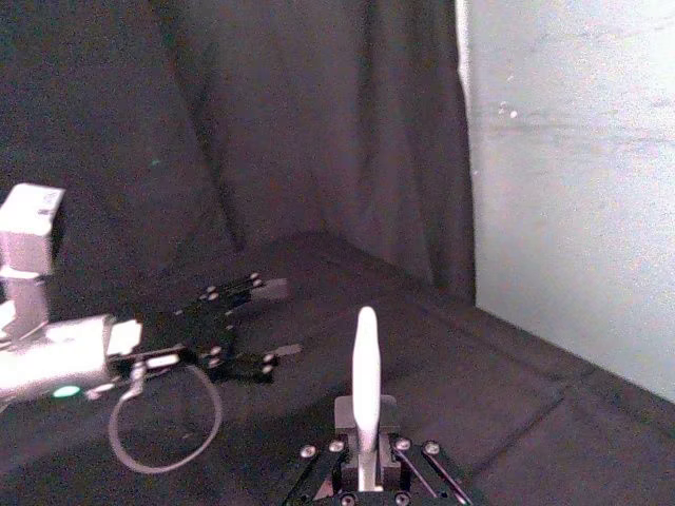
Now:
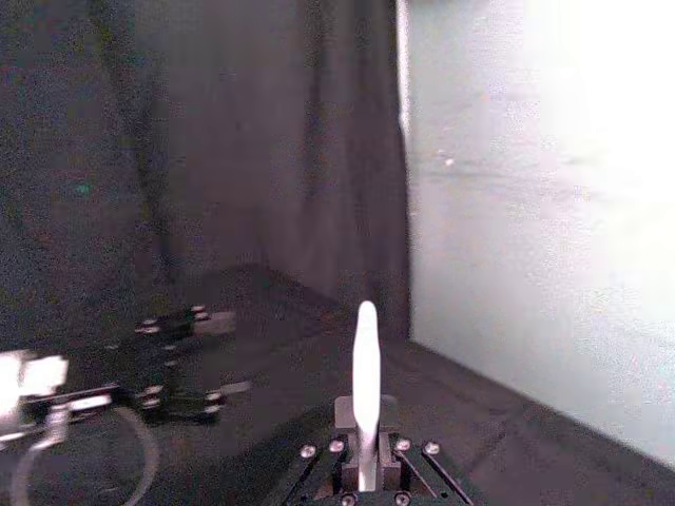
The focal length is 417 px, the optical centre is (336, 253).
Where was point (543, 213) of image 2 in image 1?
[621, 165]
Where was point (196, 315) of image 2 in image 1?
[254, 282]
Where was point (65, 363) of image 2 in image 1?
[141, 326]
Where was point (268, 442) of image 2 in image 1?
[323, 400]
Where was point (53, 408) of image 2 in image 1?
[134, 365]
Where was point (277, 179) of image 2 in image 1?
[333, 145]
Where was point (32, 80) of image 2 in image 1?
[101, 67]
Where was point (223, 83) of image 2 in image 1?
[274, 51]
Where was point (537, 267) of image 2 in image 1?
[612, 225]
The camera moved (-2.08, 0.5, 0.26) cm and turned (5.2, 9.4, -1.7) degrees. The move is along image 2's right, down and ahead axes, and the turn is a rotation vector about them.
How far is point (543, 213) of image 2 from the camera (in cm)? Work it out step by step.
In image 1: (621, 165)
Lens distortion: small
Corrected for the turn = (621, 165) rotated by (-5.2, -9.4, 1.7) degrees = (529, 217)
Parallax in x = 529 - 543 = -14 px
Pixels from centre = 529 - 336 = 193 px
Depth = (focal length * move right - pixels from centre * move ahead) / parallax = (417 * (-2.08) - 193 * 0.26) / (-14) = (-867.36 - 50.18) / (-14) = -917.54 / (-14) = 65.5 cm
